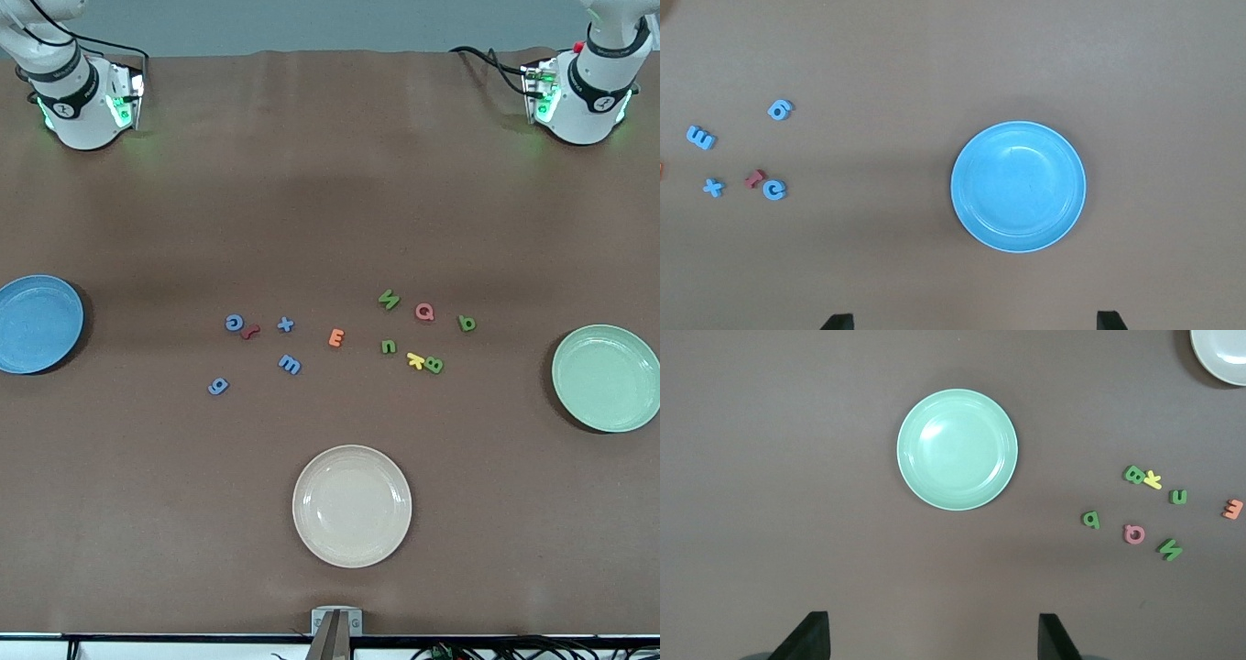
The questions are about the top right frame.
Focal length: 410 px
The blue plate near 1019,185 is approximately 7.8 inches in width.
In camera coordinates, the blue plate near 1019,185 has a depth of 24.6 inches.
